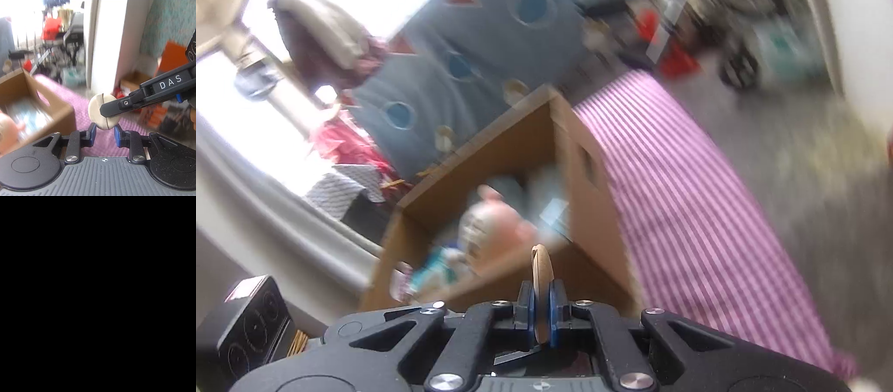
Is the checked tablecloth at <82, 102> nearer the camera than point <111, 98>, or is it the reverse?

point <111, 98>

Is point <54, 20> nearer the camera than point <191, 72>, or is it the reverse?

point <191, 72>

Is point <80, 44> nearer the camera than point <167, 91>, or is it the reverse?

point <167, 91>

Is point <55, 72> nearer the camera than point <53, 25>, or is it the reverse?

point <53, 25>

